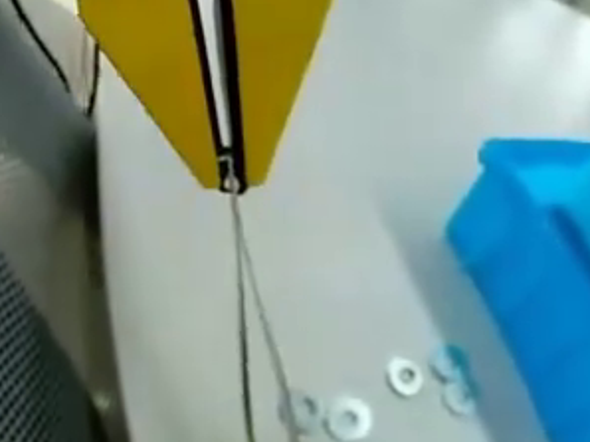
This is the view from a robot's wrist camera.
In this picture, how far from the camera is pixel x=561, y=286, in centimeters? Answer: 13.5
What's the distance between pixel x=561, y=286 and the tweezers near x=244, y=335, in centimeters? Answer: 12.1
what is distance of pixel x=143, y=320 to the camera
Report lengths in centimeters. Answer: 14.4
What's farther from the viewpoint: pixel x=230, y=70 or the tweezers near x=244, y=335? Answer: tweezers near x=244, y=335
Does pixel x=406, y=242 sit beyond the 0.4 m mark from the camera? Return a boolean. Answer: false
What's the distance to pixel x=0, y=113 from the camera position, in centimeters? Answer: 14.7
